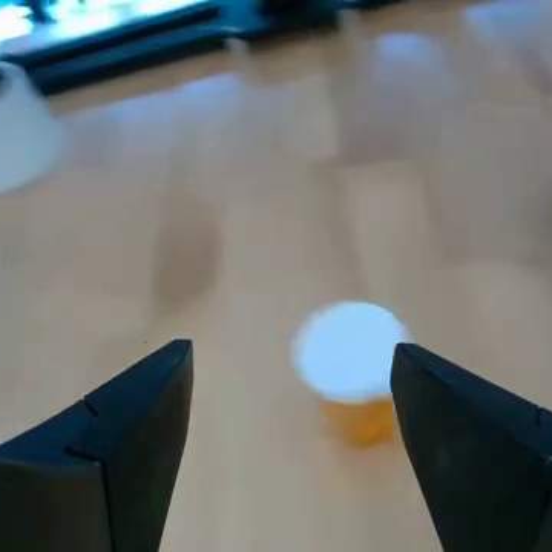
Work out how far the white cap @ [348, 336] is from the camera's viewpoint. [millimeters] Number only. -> 201
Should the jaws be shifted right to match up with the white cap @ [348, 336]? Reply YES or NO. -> YES
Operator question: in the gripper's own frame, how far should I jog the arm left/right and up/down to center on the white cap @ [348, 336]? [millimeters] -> right: 30, down: 34
